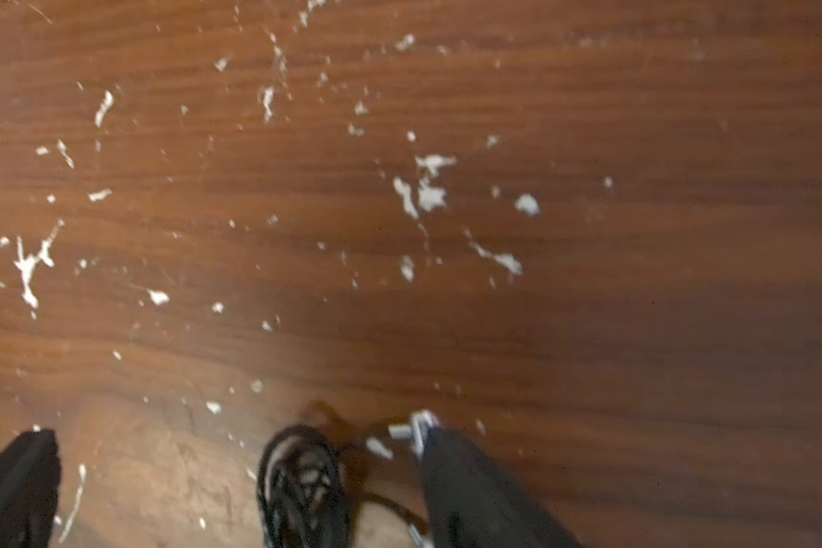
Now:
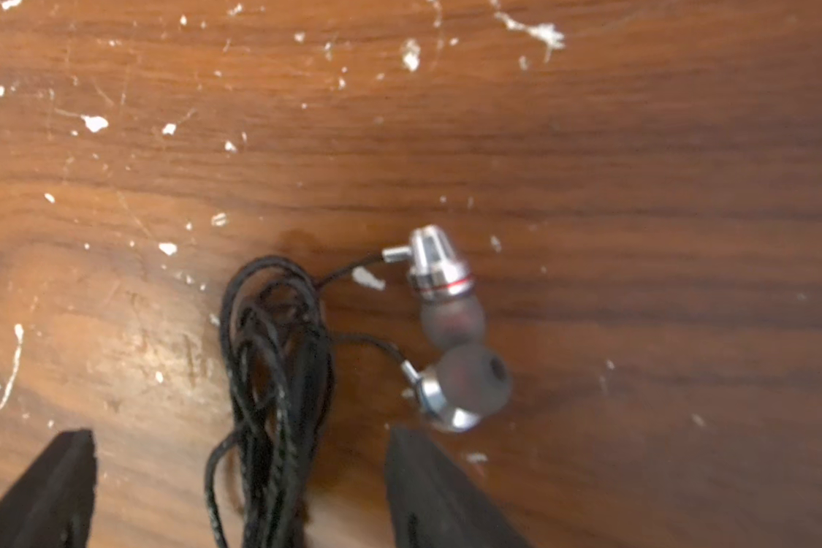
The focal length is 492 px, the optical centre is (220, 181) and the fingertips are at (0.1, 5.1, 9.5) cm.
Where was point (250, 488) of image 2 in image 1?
out of view
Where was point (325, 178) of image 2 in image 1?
[343, 360]
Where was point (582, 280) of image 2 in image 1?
[552, 463]
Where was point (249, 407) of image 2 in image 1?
out of view
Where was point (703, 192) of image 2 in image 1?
[638, 398]
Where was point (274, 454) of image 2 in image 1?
out of view
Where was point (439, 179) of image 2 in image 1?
[433, 369]
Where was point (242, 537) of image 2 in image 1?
out of view
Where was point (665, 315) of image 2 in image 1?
[620, 499]
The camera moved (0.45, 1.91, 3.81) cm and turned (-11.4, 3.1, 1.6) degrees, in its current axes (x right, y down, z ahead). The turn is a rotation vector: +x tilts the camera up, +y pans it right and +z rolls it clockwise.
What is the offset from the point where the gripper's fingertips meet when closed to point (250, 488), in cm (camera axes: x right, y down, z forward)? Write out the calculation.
Match in image 1: out of view, so can't triangulate
Estimated depth ≈ 10.8 cm
Right of the camera ≈ 0.6 cm
Down from the camera ≈ 6.3 cm
Offset = (right, down, depth) − fingertips = (0.6, 6.3, 10.8) − (0.1, 5.1, 9.5) = (0.5, 1.2, 1.3) cm
Between the fingers? maybe
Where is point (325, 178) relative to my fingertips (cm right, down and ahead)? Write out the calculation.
Match in image 1: (343, 360)
Lens distortion: small, but non-square pixels can throw off triangulation
Estimated depth ≈ 11.4 cm
Right of the camera = (x − centre x) × depth ÷ focal length = (325 − 220) × 11.4 ÷ 492 = 2.4 cm
Down from the camera = (y − centre y) × depth ÷ focal length = (178 − 181) × 11.4 ÷ 492 = -0.1 cm
Offset = (right, down, depth) − fingertips = (2.4, -0.1, 11.4) − (0.1, 5.1, 9.5) = (2.3, -5.2, 1.9) cm
Between the fingers? no
